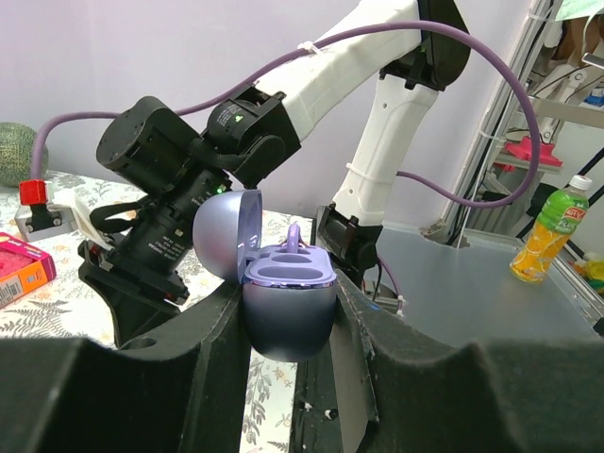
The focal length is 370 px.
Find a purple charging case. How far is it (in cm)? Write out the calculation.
Position in the image: (288, 277)
Edge pixels: (224, 194), (320, 348)
Apparent size = sqrt((320 - 224)**2 + (348 - 194)**2) = 181 px
Physical size ~ 5.3 cm
Depth = focal length * physical size / apparent size = 370 * 5.3 / 181 = 10.8 cm
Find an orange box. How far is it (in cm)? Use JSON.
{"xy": [36, 274], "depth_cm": 50.1}
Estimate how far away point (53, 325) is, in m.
0.463
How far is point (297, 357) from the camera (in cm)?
10.3
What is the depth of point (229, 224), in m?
0.101
